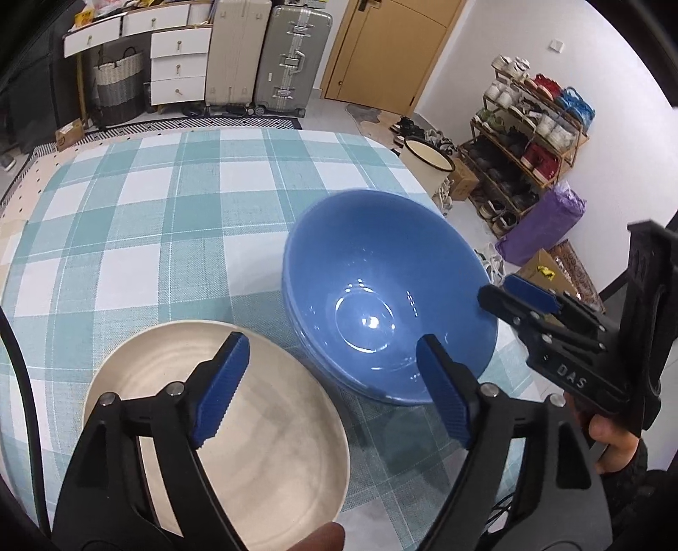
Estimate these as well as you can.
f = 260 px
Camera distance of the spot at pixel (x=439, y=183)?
48.4 in

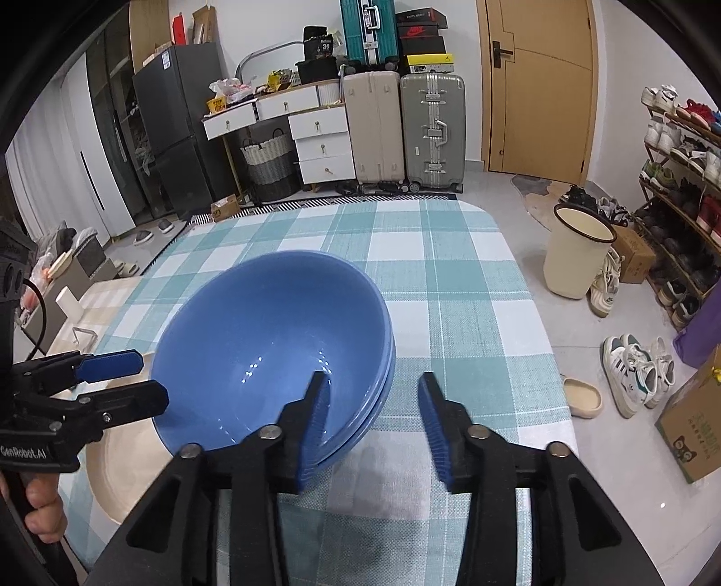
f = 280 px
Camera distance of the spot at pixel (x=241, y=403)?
8.3 in

